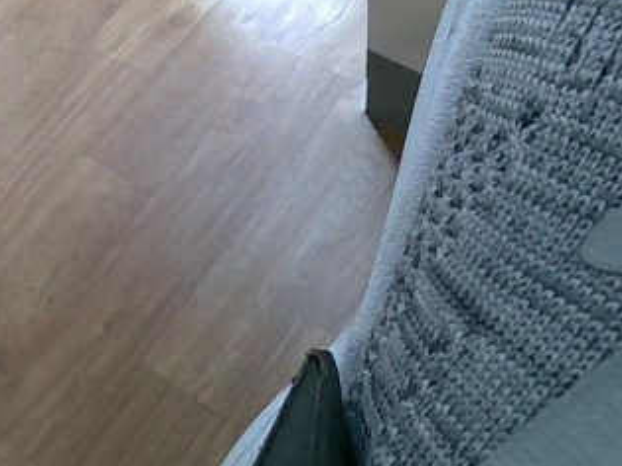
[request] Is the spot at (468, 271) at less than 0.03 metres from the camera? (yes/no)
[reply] no
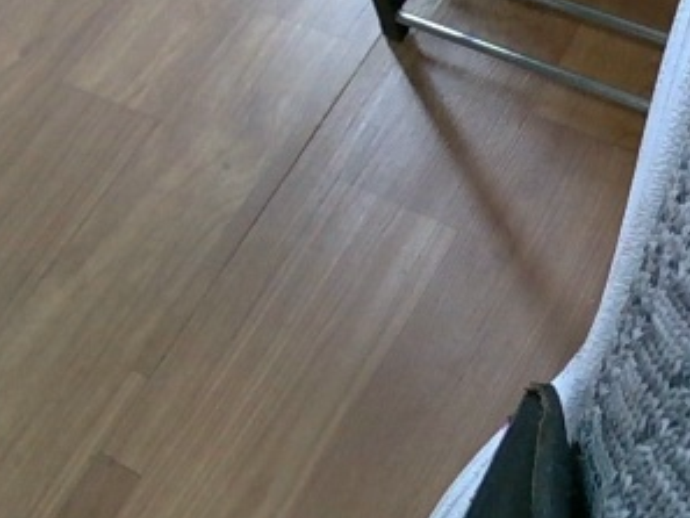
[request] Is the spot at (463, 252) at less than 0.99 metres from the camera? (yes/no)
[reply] yes
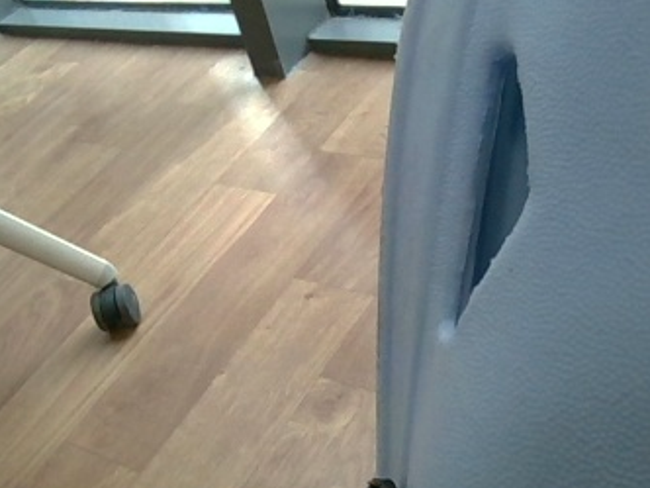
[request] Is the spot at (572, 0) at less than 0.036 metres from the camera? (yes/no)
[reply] no
